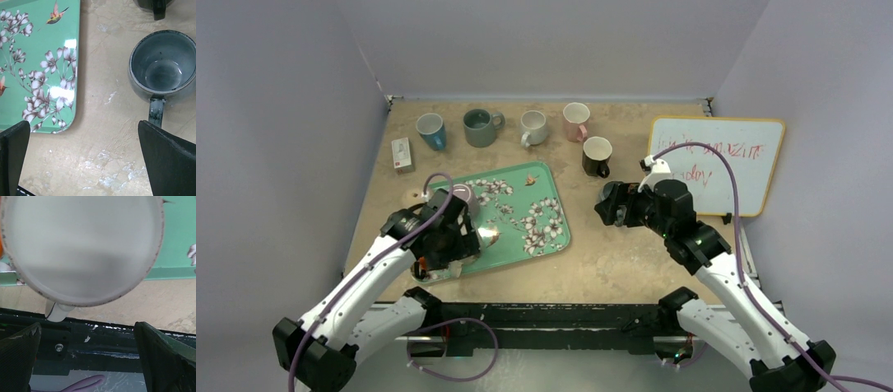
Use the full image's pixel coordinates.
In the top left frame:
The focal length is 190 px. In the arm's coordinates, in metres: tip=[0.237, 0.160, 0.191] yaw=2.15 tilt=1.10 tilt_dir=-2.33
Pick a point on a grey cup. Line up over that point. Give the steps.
Grey cup: pixel (164, 63)
Where the gripper would land: (128, 128)
Offset right in the picture ≈ 0.061 m
Offset up in the picture ≈ 0.101 m
Picture right, in the arm's axes = (cos(yaw), sin(yaw)) = (cos(2.15), sin(2.15)) = (-0.547, 0.837)
Picture up, in the arm's axes = (-sin(yaw), cos(yaw)) = (-0.837, -0.547)
Move = offset right × picture right + offset up × picture up = 0.061 × (-0.547, 0.837) + 0.101 × (-0.837, -0.547) = (-0.118, -0.004) m
Target = tip + move = (0.237, 0.160) + (-0.118, -0.004) = (0.119, 0.156) m
Length of the move = √((-0.118)² + (-0.004)²) = 0.118 m
Lined up before moving (within 0.02 m)? 0.118 ≥ 0.02, so no
